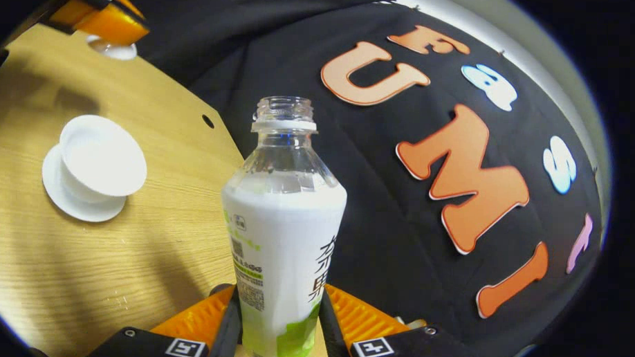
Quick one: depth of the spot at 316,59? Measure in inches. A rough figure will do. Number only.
26
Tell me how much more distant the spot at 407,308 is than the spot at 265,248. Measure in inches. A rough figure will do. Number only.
13
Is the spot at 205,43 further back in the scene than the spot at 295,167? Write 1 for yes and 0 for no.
1
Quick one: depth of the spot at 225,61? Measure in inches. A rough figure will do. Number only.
26
